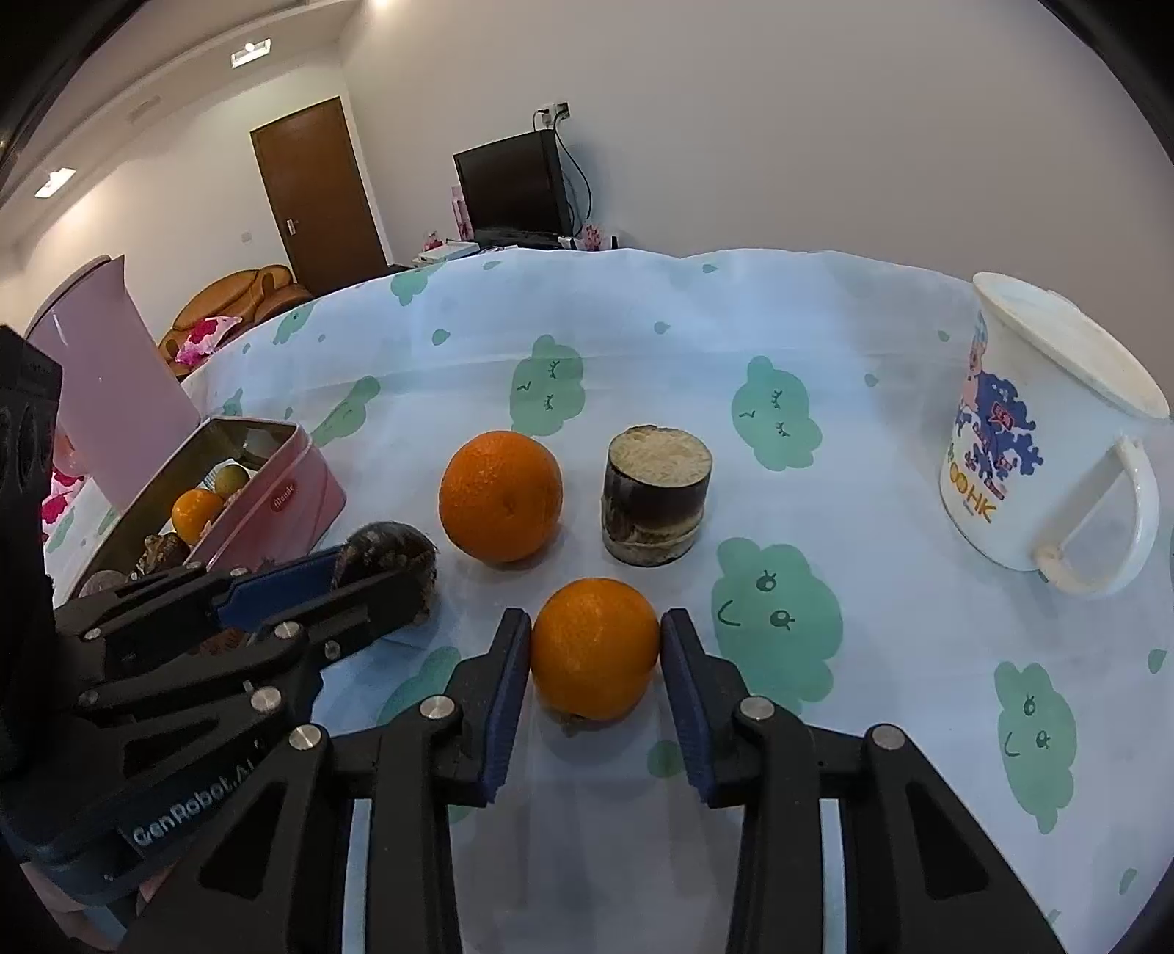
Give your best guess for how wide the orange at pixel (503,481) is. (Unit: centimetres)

~4 cm.

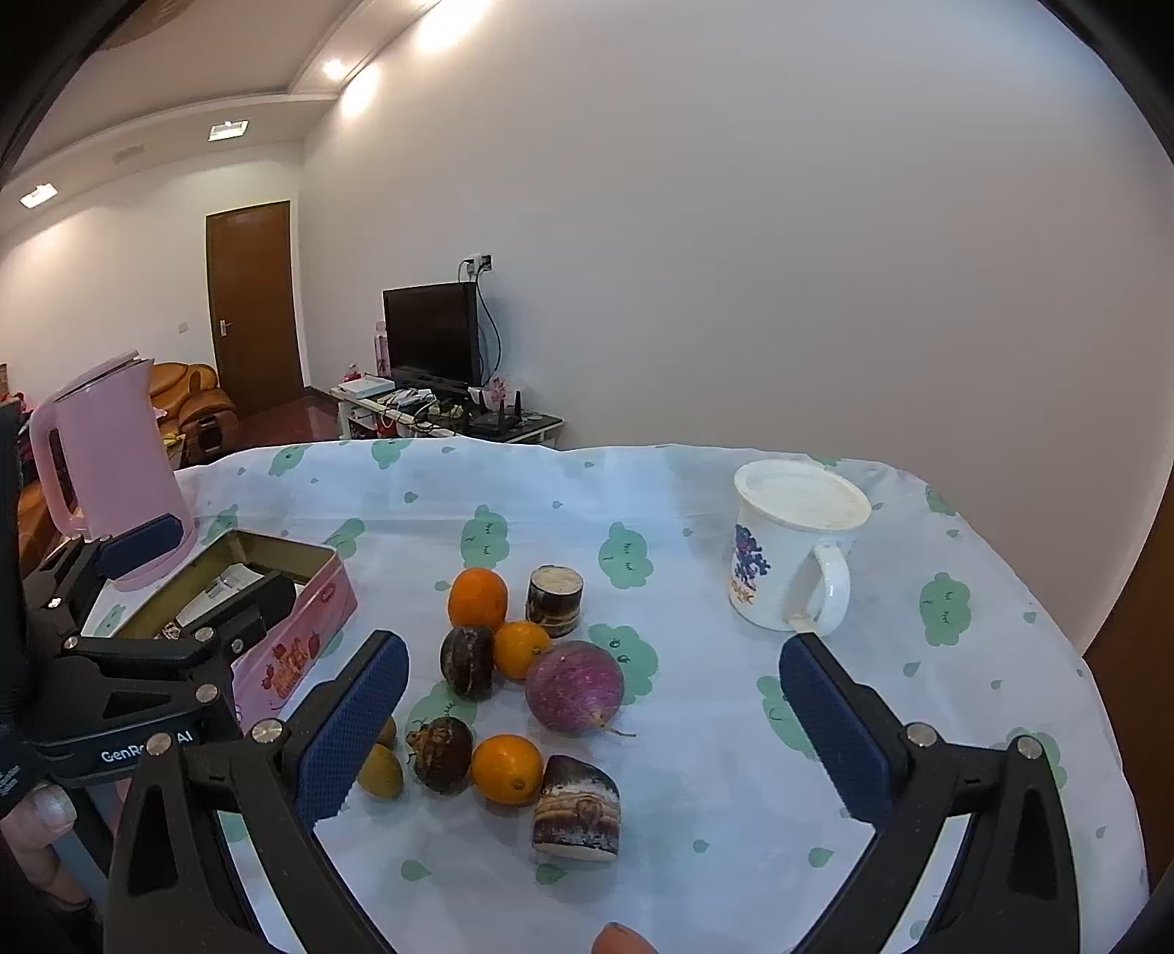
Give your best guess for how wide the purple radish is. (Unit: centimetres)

~5 cm.

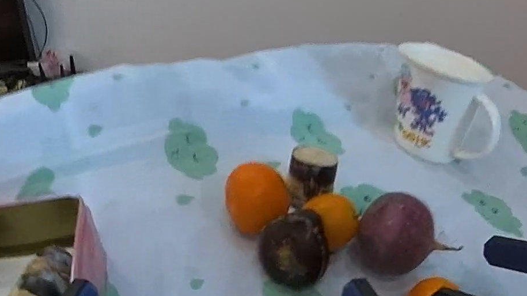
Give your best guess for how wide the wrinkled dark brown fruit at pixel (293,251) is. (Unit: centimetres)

~4 cm.

